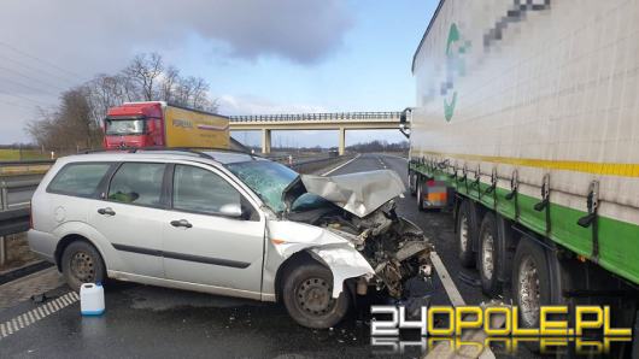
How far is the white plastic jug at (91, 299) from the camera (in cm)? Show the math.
Endpoints: (91, 282), (91, 315)
True size: about 34.2 cm
Size in pixels = 315 - 282 = 33 px
Focal length: about 460 px
Distance from the camera = focal length * true size / size in pixels = 460 * 34.2 / 33 = 476.7 cm
